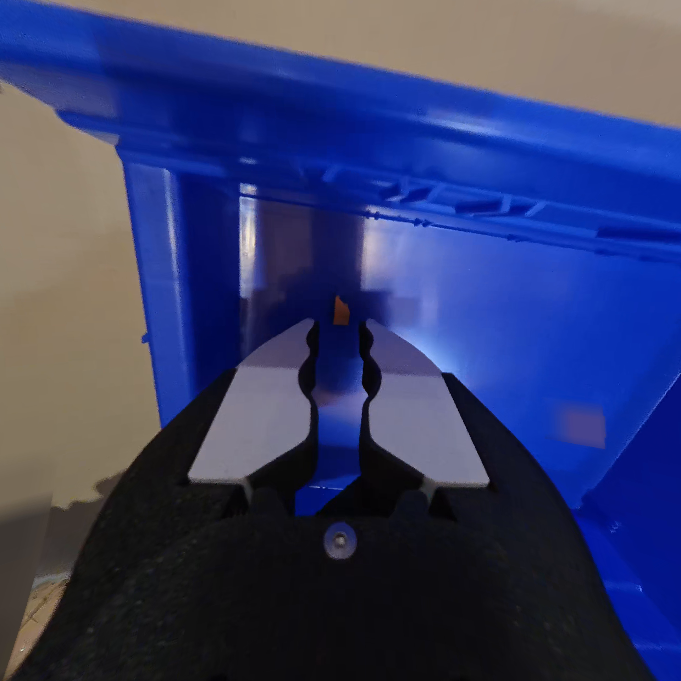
the bin at (479, 331) distance to camera	16 centimetres.
additional distance point (533, 97) beyond point (248, 164)	5 centimetres.
point (456, 355) depth	16 centimetres.
